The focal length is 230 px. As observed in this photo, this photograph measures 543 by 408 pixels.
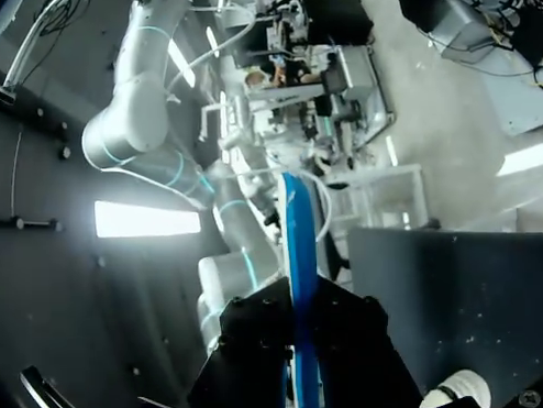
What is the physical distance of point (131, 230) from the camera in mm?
1872

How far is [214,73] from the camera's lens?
502.4cm

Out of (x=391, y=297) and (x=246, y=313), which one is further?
(x=391, y=297)

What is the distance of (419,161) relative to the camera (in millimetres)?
1269

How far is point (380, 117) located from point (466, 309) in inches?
67.63

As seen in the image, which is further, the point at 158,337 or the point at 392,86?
the point at 158,337

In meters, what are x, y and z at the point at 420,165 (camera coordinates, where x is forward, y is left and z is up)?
(1.267, -0.954, 0.246)

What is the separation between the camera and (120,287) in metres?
2.293

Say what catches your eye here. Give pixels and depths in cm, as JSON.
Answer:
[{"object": "insole", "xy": [298, 255], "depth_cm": 9.3}]

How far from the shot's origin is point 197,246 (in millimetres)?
4557

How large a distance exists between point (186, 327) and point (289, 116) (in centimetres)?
419.2

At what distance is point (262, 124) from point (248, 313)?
4.016 meters

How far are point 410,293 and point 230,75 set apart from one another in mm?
5810

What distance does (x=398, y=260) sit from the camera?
341 mm

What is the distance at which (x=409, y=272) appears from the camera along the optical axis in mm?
301

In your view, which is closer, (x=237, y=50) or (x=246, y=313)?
(x=246, y=313)

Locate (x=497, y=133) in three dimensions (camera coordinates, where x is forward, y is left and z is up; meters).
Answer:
(0.572, -0.904, 0.284)

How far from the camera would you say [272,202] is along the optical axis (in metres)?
1.564
